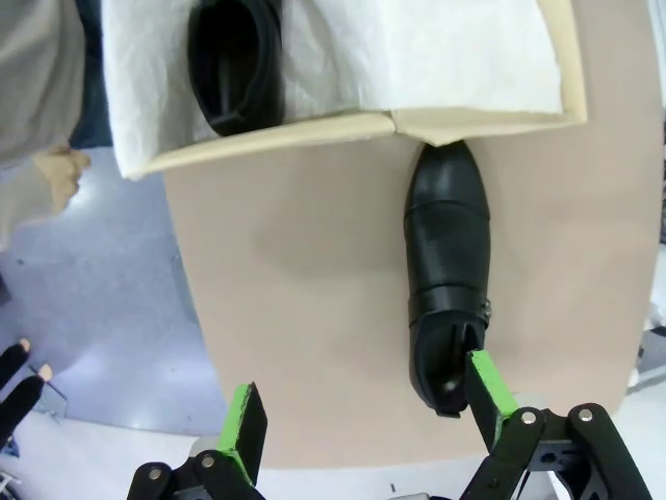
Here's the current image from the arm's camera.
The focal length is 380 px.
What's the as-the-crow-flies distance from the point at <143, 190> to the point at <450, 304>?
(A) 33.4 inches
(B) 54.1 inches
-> (B) 54.1 inches
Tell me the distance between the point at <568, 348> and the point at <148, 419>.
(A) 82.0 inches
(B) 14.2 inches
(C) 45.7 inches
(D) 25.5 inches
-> (A) 82.0 inches
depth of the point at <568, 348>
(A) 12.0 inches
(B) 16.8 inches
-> (B) 16.8 inches
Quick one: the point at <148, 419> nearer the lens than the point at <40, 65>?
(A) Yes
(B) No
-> (B) No
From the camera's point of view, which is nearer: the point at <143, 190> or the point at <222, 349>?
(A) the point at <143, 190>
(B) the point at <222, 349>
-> (B) the point at <222, 349>
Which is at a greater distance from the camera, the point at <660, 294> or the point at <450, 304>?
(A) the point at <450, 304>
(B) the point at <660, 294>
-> (B) the point at <660, 294>
